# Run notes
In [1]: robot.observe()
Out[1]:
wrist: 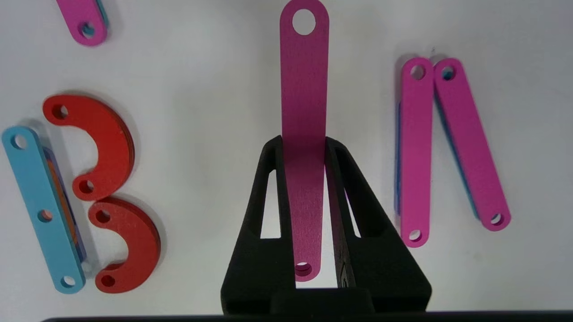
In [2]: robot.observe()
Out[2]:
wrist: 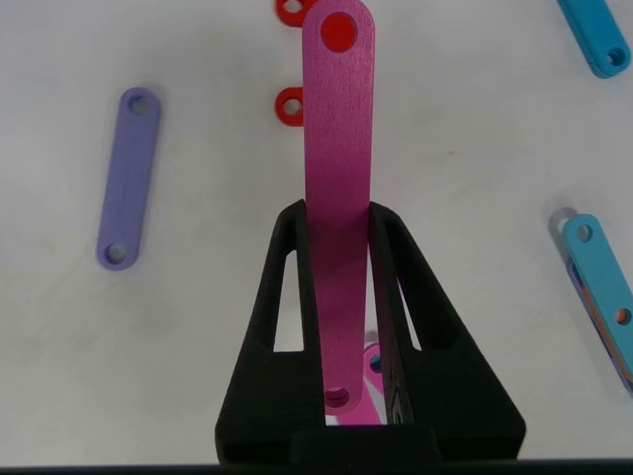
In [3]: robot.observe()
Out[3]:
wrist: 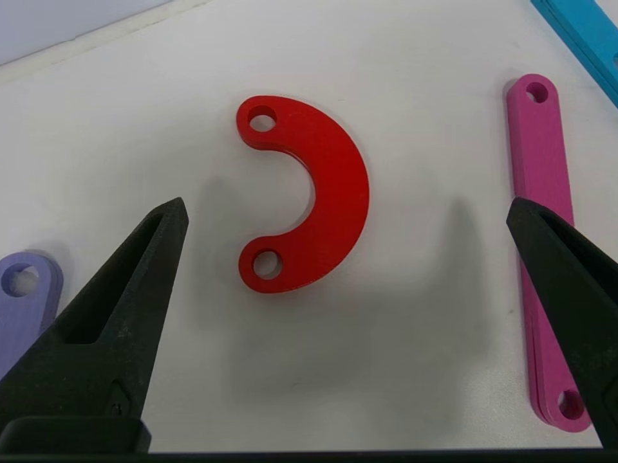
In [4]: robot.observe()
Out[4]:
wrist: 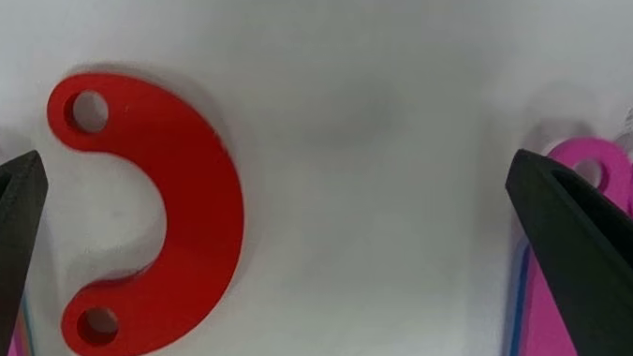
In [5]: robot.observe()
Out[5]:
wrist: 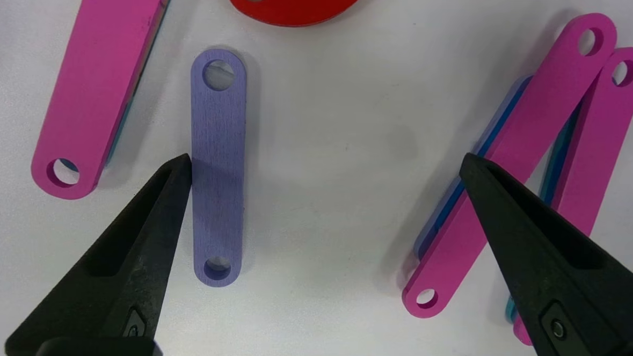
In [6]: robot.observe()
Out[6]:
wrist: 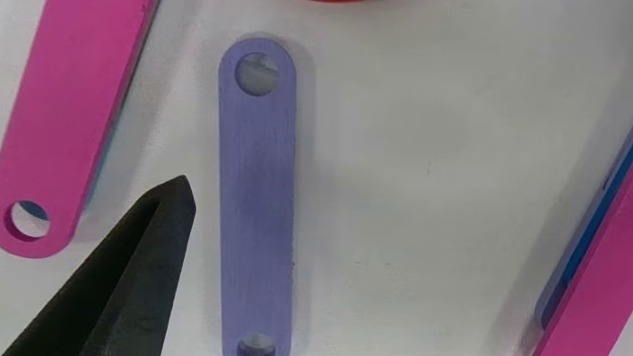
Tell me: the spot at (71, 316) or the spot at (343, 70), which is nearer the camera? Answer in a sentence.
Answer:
The spot at (71, 316) is closer to the camera.
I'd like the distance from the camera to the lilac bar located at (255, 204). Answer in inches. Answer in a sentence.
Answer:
The camera is 5.7 inches from the lilac bar located at (255, 204).
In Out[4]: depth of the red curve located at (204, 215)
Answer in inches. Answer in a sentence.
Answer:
The red curve located at (204, 215) sits about 5.4 inches away.
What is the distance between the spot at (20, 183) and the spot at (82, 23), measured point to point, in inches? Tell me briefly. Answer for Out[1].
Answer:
roughly 4.3 inches
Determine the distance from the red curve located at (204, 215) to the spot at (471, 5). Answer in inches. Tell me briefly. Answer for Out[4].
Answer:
Somewhere around 3.1 inches.
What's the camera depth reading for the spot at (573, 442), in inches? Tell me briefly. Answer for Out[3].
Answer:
Around 5.3 inches.
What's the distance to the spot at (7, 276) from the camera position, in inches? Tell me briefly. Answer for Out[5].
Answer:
4.9 inches.
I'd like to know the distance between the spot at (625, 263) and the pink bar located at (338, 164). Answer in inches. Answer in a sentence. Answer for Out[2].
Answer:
I get 8.2 inches.
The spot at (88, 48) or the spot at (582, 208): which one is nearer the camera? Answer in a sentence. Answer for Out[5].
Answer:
The spot at (88, 48) is nearer the lens.
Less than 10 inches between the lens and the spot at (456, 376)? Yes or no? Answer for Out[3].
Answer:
yes
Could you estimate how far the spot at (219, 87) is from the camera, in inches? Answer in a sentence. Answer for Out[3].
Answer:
It's about 6.1 inches away.
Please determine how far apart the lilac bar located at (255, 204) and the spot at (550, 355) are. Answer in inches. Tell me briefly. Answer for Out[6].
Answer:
Looks like 3.6 inches.
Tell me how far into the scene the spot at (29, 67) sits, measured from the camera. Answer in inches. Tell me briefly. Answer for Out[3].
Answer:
6.0 inches or so.
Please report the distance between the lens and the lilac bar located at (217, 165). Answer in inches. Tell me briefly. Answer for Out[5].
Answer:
About 4.7 inches from the camera.
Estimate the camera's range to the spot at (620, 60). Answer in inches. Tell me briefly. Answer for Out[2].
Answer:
Looks like 9.1 inches.
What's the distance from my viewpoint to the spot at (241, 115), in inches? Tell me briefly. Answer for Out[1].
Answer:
Maybe 7.6 inches.
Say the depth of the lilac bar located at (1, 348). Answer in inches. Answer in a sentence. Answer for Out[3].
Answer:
The camera is 4.8 inches from the lilac bar located at (1, 348).
